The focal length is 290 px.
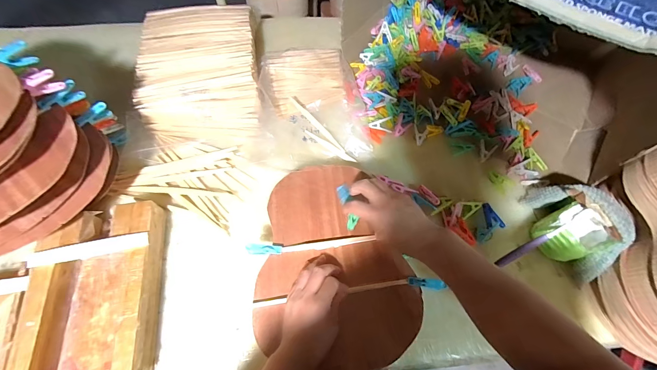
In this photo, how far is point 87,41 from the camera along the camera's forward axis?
2.499 ft

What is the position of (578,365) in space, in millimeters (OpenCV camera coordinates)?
(231, 167, 272)

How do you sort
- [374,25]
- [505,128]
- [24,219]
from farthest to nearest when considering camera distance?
1. [374,25]
2. [505,128]
3. [24,219]

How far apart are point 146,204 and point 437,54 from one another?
75.6 cm

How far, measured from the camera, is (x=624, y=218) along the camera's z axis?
47.0 centimetres

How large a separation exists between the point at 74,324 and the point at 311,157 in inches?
19.01

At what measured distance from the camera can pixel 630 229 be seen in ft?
1.524

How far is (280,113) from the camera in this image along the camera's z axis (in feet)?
2.196

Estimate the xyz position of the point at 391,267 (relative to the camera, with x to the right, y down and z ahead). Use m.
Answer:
(0.099, 0.130, 0.460)

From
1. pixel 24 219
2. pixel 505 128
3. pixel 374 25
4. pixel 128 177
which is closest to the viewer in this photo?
pixel 24 219

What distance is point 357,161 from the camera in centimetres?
61.3

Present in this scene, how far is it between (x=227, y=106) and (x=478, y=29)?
70.0cm

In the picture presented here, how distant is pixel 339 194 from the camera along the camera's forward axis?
0.501 meters

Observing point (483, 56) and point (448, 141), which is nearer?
point (448, 141)

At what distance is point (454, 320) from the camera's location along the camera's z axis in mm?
489

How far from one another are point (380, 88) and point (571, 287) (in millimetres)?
544

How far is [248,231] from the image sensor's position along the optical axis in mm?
552

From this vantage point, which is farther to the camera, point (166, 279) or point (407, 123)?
point (407, 123)

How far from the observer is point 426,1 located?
0.772 m

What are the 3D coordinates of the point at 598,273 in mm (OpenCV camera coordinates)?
(456, 151, 498)

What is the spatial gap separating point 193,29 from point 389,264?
66.2cm

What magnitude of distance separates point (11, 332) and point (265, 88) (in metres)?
0.582

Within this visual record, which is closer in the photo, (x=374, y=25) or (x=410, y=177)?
(x=410, y=177)
